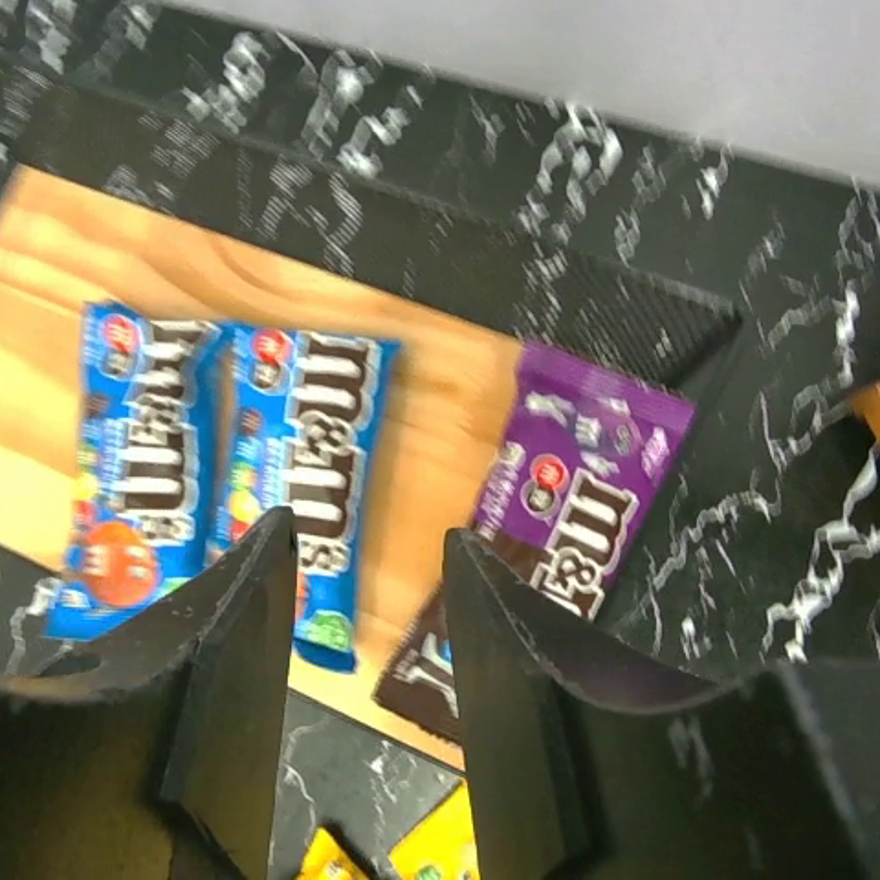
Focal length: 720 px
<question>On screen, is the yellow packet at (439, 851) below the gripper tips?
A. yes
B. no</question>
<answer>A</answer>
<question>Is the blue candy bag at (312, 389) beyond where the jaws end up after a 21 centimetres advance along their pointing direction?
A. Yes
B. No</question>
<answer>B</answer>
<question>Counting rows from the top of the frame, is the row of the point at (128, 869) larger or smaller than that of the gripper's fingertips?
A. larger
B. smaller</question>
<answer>A</answer>
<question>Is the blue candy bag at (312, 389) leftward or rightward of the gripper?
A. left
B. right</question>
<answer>A</answer>
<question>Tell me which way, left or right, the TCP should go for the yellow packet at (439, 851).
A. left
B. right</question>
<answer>B</answer>
